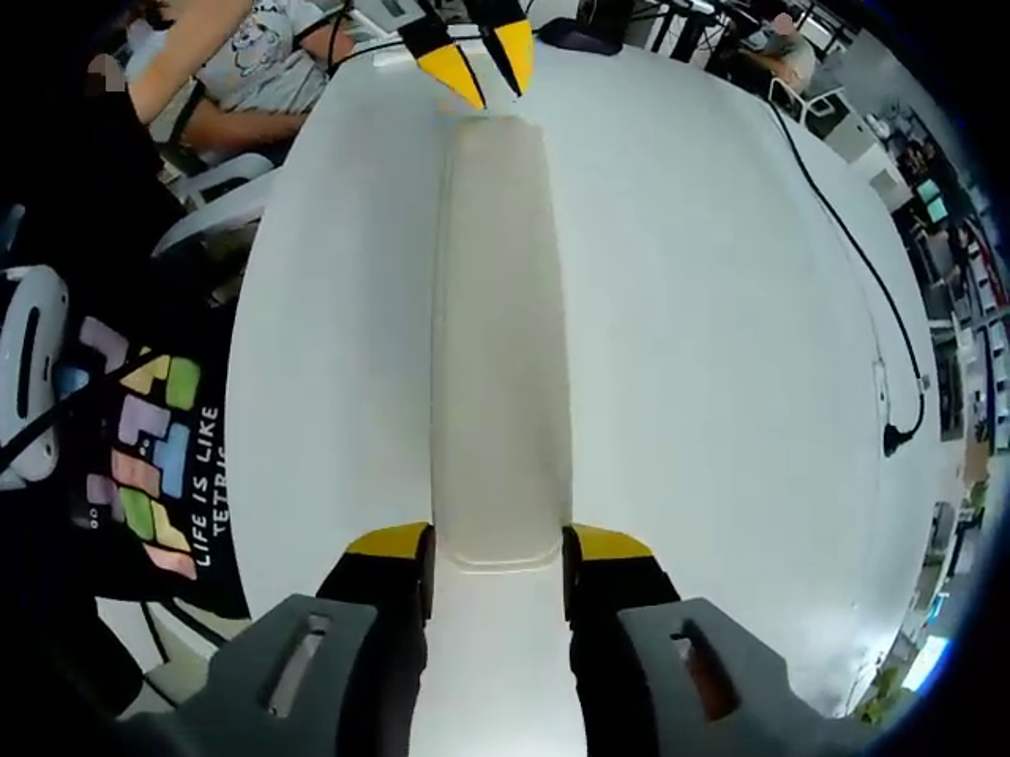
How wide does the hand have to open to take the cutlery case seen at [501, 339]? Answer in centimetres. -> 5.4
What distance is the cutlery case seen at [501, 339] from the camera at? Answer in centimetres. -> 13.1
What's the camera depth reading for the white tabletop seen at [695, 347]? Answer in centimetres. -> 16.9
